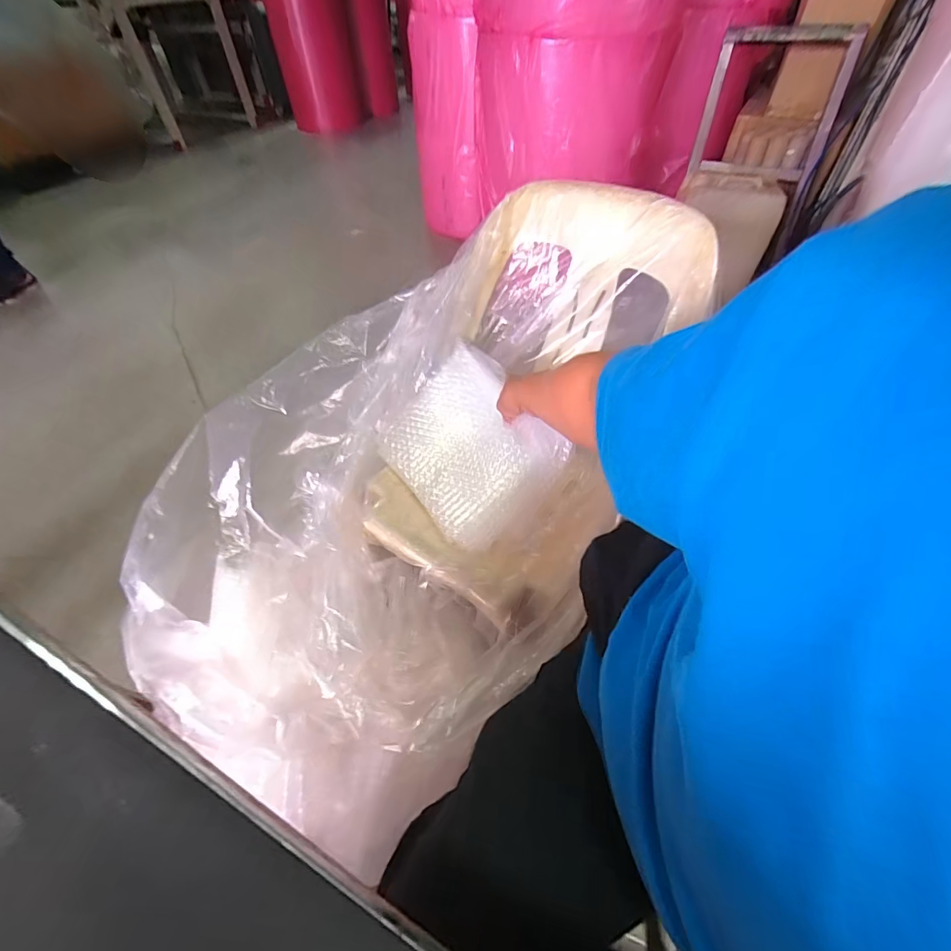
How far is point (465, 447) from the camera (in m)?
0.64
